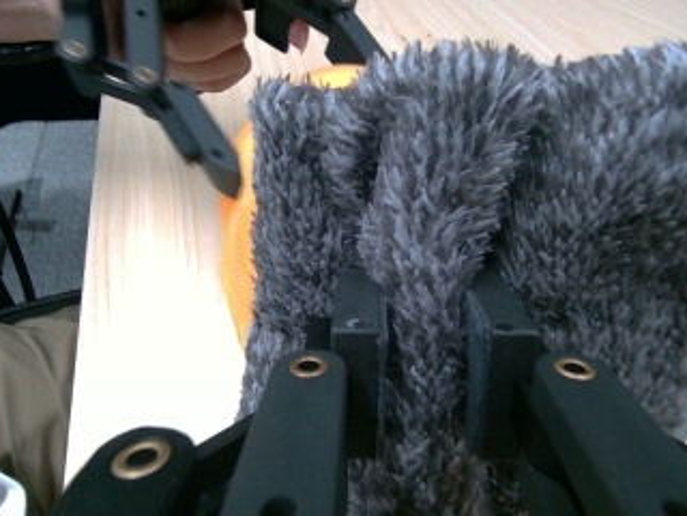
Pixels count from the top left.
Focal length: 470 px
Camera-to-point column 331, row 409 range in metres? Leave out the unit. 0.062
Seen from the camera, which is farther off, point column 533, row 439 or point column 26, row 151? point column 26, row 151
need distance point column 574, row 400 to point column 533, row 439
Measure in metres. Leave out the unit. 0.012
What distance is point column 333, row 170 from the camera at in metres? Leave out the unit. 0.088
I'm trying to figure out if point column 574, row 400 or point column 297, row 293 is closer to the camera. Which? point column 574, row 400
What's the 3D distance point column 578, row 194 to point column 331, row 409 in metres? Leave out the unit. 0.060
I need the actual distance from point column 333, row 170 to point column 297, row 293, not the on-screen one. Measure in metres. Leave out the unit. 0.027
